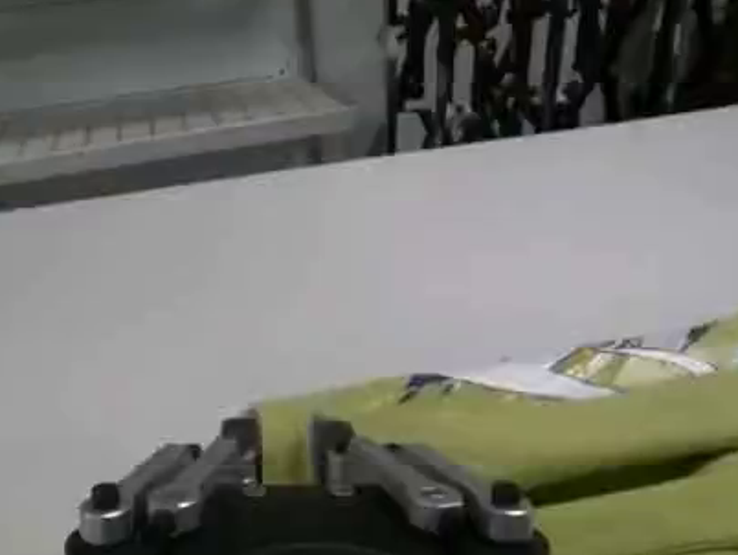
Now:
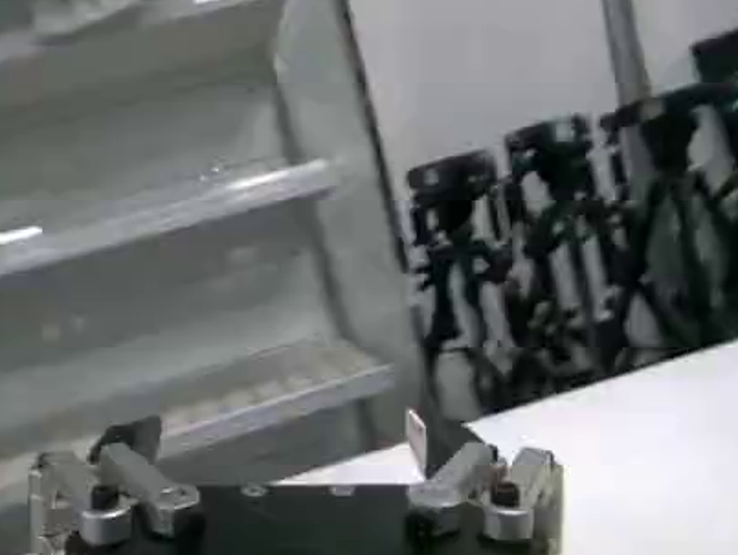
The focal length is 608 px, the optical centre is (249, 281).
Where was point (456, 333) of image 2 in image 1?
[420, 92]
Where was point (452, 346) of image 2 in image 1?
[413, 106]
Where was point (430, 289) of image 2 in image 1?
[404, 42]
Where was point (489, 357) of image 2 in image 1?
[446, 120]
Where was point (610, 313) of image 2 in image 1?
[566, 98]
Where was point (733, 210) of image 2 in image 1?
[718, 11]
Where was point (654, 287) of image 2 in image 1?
[617, 78]
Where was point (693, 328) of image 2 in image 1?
hidden
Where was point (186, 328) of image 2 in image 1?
[150, 44]
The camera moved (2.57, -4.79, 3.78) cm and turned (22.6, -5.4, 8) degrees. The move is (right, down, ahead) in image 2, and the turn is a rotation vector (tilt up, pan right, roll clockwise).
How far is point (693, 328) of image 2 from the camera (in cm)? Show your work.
Same point in image 1: hidden, so can't triangulate
Depth ≈ 134.4 cm
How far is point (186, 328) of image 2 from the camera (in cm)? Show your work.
Same point in image 1: (150, 44)
Lens distortion: small
Corrected for the turn = (150, 44) rotated by (-22.6, 5.4, -8) degrees = (200, 306)
Shift in y = 306 - 328 = -22 px
Pixels from centre = 306 - 281 = 25 px
Depth = (focal length × move down - pixels from centre × move ahead) / shift = (608 × (-4.79) - 25 × 3.78) / (-22) = (-2912.32 - 94.5) / (-22) = -3006.82 / (-22) = 136.7 cm
